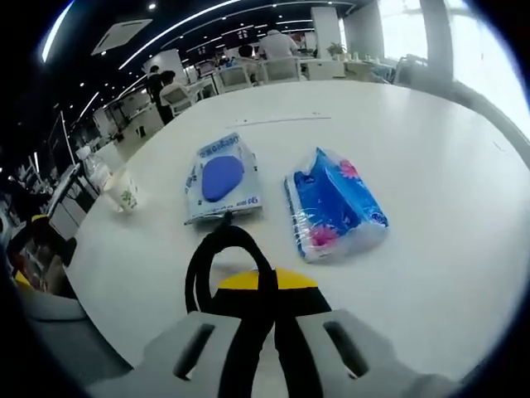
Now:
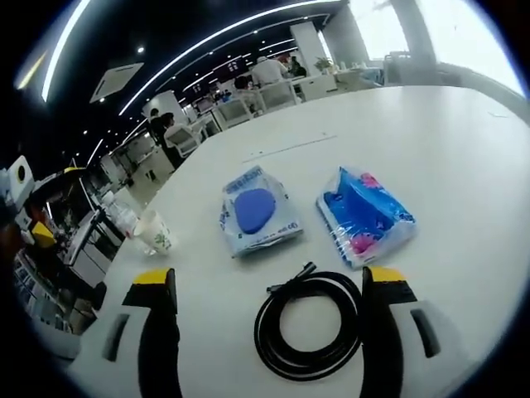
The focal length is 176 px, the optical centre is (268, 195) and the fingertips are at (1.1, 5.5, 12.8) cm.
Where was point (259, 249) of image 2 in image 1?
[214, 219]
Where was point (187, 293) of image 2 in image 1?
[141, 254]
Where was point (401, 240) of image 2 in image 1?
[366, 242]
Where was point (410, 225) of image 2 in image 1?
[380, 227]
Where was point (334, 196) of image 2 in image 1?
[306, 177]
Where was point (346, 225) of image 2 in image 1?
[309, 211]
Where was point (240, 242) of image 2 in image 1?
[198, 209]
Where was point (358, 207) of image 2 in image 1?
[328, 195]
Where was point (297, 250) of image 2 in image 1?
[252, 227]
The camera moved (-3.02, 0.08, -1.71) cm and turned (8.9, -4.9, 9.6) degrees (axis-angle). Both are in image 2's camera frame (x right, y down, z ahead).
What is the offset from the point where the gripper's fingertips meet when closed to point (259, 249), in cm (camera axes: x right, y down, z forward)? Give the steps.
Match in image 1: (214, 219)
Lens distortion: small
Corrected for the turn = (214, 219) rotated by (-8.9, 4.9, -9.6) degrees = (235, 254)
Shift in x = 235 - 259 = -24 px
Pixels from centre = 235 - 268 = -33 px
Depth = (focal length · move right - pixels from centre · move ahead) / shift = (176 · (-3.02) - (-33) · (-1.71)) / (-24) = (-531.52 - 56.43) / (-24) = -587.95 / (-24) = 24.5 cm
Right of the camera ≈ -1.2 cm
Down from the camera ≈ 7.8 cm
From the fingertips = (right, down, depth) - fingertips = (-1.2, 7.8, 24.5) - (1.1, 5.5, 12.8) = (-2.3, 2.3, 11.7) cm
If I closed now, would that point be between the fingertips? no
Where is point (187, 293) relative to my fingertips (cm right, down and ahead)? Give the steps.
Match in image 1: (141, 254)
Lens distortion: too large to triangulate
Depth ≈ 22.4 cm
Right of the camera ≈ -12.7 cm
Down from the camera ≈ 15.4 cm
From the fingertips = (right, down, depth) - fingertips = (-12.7, 15.4, 22.4) - (1.1, 5.5, 12.8) = (-13.8, 9.9, 9.6) cm
If I closed now, would that point be between the fingertips? no
